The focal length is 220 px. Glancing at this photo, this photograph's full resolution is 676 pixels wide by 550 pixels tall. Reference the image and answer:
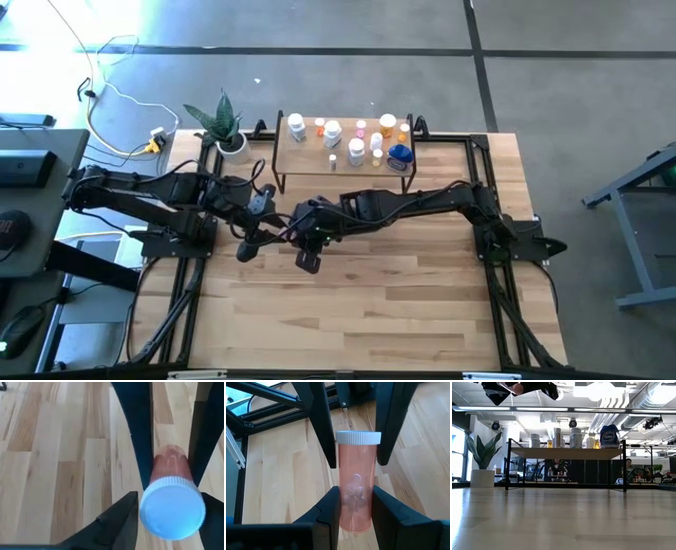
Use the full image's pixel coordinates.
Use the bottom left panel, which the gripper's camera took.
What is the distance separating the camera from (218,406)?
0.332ft

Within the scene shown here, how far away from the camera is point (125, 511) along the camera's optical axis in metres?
0.08

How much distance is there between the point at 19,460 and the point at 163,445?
9.91 inches

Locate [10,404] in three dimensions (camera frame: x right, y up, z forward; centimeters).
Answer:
(-18.8, 11.8, 45.1)

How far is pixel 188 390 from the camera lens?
507 millimetres

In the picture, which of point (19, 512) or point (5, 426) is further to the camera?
point (5, 426)

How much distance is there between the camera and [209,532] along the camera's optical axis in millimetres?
82

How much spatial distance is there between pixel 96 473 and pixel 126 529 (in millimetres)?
311

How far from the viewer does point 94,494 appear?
0.36 m

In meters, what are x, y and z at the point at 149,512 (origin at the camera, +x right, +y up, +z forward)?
(0.016, -0.019, 0.087)

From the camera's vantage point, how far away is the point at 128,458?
1.308 ft

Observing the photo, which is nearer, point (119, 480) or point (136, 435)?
point (136, 435)

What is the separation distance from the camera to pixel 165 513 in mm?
86

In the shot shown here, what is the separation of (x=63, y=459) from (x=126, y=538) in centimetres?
33.3

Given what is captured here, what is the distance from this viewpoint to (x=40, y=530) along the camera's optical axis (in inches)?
13.06

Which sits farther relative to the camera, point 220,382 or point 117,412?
point 117,412

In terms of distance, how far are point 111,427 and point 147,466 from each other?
0.33m
